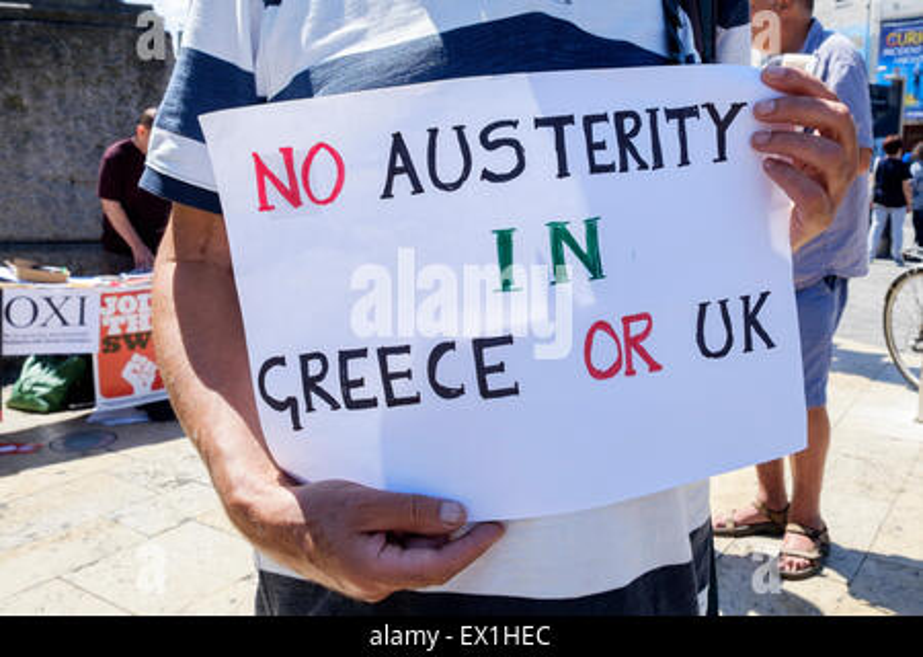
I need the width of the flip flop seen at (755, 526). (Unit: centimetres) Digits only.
9.5
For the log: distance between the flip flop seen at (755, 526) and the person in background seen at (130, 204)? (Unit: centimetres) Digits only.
309.6
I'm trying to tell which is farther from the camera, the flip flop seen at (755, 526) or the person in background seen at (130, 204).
person in background
